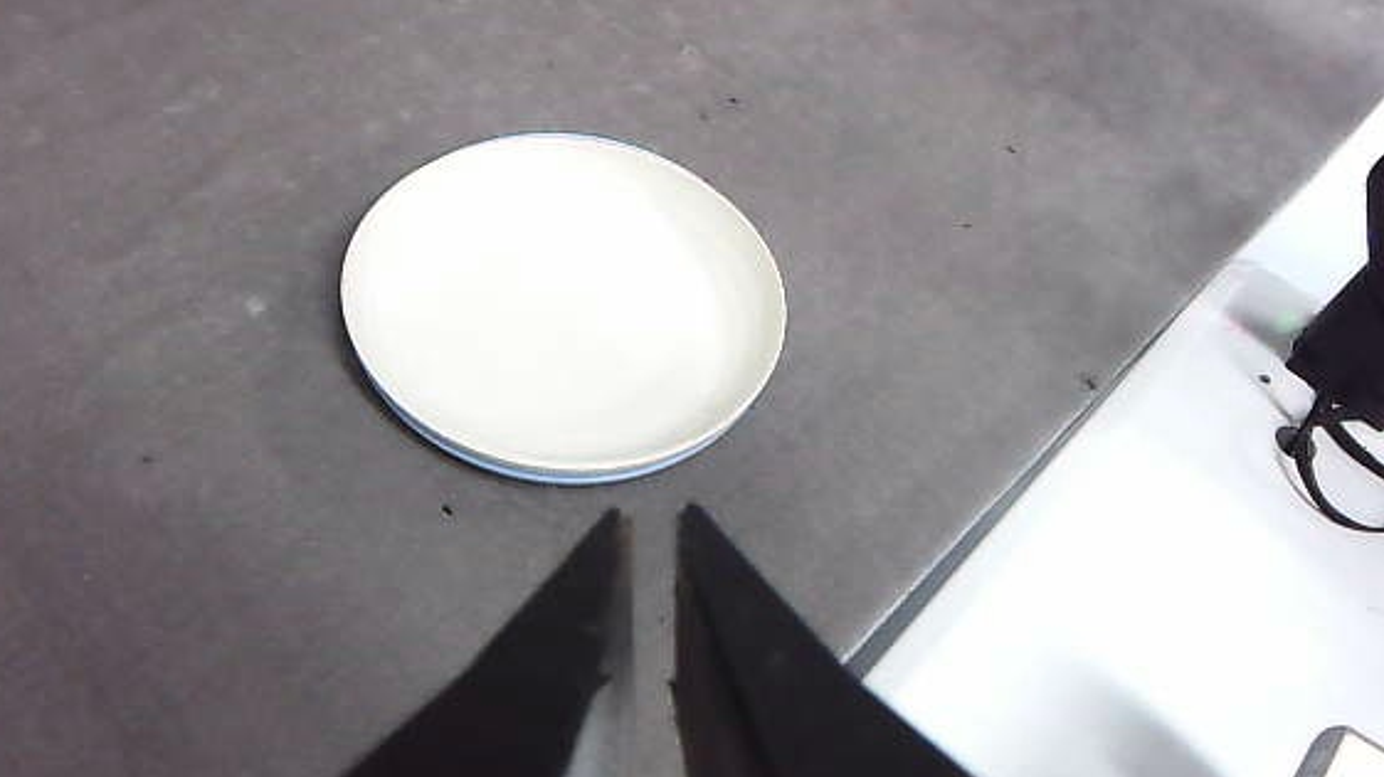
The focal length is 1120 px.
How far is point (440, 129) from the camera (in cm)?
60.0
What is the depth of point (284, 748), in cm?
40.3
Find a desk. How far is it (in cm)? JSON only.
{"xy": [144, 50], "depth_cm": 60.4}
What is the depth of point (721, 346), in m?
0.529
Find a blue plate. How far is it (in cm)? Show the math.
Position in the image: (492, 462)
Edge pixels: (341, 309), (785, 309)
Size in pixels = 785 − 341 = 444 px
Actual size ≈ 20.7 cm
Depth = focal length × actual size / size in pixels = 1120 × 20.7 / 444 = 52.2 cm
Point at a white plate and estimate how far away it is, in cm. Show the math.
Position in the image: (563, 299)
Edge pixels: (341, 309), (785, 309)
Size in pixels = 785 − 341 = 444 px
Actual size ≈ 20.7 cm
Depth = focal length × actual size / size in pixels = 1120 × 20.7 / 444 = 52.2 cm
